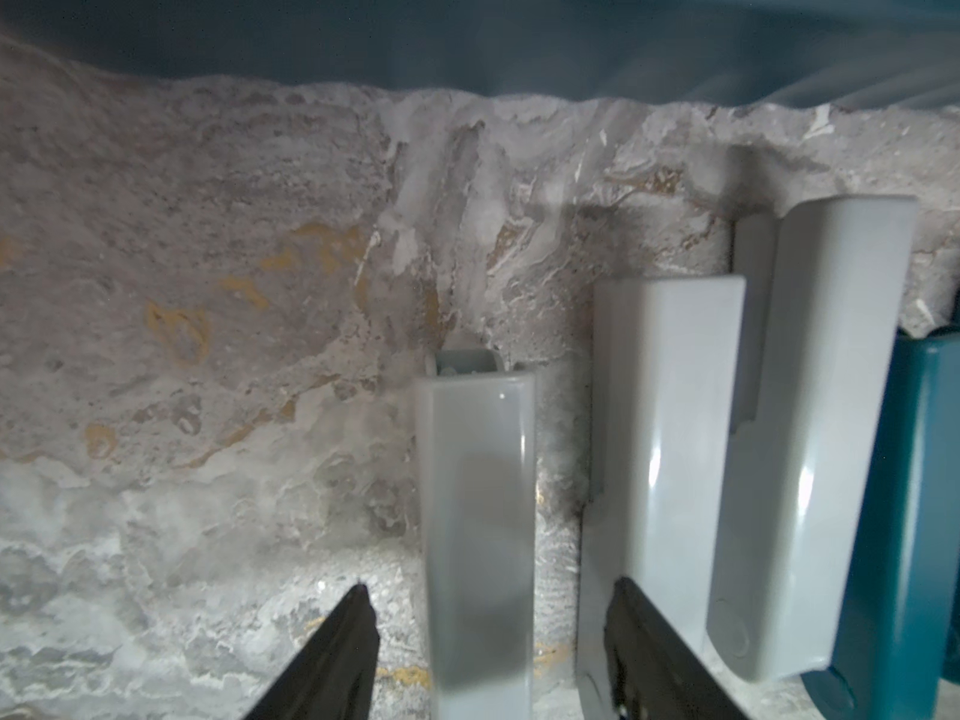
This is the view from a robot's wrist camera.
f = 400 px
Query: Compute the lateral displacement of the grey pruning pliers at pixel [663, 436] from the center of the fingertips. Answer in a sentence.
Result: Lining my fingers up with the grey pruning pliers at pixel [663, 436] takes a sideways move of 1.6 inches to the right.
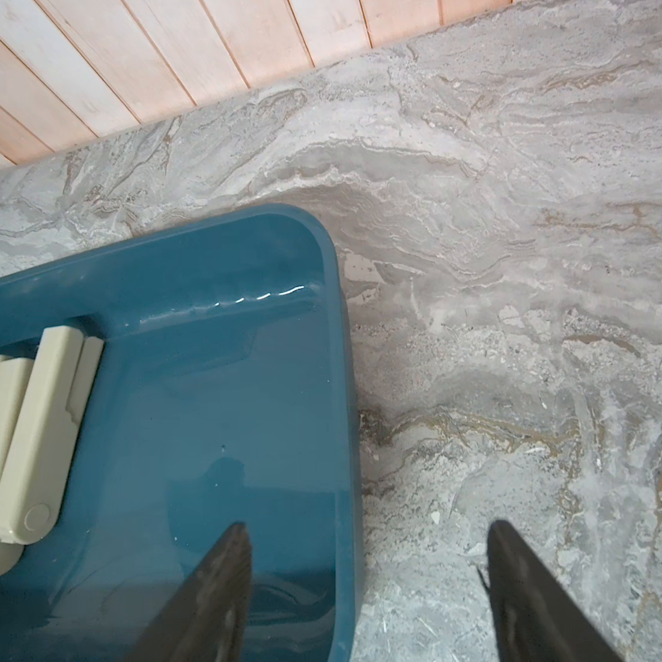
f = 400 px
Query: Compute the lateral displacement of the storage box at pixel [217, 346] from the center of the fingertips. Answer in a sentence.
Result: Lining my fingers up with the storage box at pixel [217, 346] takes a sideways move of 4.7 inches to the left.
